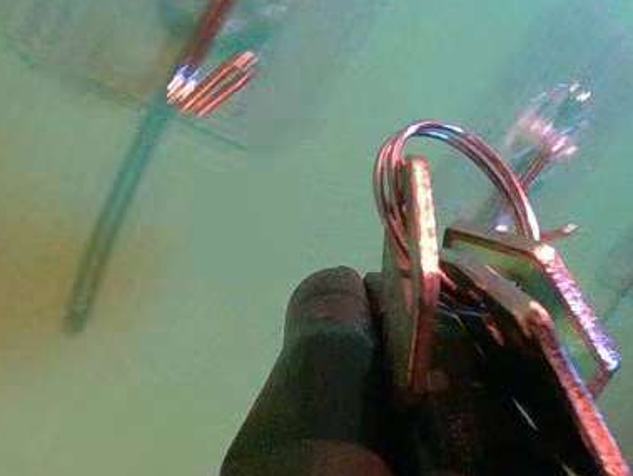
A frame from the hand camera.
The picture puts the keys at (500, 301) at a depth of 7.0 cm.
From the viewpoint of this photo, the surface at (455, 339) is 7.6 cm away.
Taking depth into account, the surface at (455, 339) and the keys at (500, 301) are 0.8 cm apart.
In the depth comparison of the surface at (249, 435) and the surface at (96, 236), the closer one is the surface at (249, 435).
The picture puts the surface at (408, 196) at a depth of 8.1 cm.
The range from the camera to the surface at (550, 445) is 6.6 cm.
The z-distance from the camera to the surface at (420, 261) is 7.3 cm.
